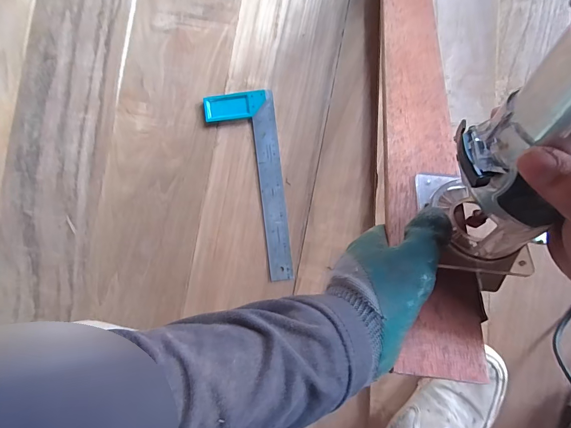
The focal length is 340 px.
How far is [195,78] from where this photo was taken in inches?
22.15

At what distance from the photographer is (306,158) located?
547mm

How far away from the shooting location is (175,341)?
6.95 inches

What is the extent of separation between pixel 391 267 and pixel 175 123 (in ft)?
1.529

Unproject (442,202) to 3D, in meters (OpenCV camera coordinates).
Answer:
(0.132, -0.010, 0.283)

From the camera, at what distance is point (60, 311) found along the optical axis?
1.863 feet

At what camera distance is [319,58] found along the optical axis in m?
0.545

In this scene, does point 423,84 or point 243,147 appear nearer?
point 423,84

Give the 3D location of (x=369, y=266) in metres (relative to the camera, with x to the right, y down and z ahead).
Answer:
(0.056, 0.035, 0.226)

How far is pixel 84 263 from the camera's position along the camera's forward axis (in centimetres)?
56.8

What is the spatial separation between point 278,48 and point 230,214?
28.3cm

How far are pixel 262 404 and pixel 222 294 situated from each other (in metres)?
0.395

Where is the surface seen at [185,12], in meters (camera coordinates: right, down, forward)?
(-0.168, -0.339, 0.569)

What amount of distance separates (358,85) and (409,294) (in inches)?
16.54

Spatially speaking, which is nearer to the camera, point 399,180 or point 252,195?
point 399,180

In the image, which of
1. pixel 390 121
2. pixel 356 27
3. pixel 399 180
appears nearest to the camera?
pixel 399 180

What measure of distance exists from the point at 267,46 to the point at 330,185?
0.251 metres

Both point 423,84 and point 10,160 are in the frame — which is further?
point 10,160

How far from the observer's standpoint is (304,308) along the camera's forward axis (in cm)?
20.7

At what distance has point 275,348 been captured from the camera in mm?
180

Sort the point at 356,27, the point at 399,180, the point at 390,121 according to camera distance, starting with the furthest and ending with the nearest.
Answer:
the point at 356,27, the point at 390,121, the point at 399,180

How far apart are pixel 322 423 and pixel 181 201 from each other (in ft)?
1.404

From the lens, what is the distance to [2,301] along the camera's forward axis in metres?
0.574
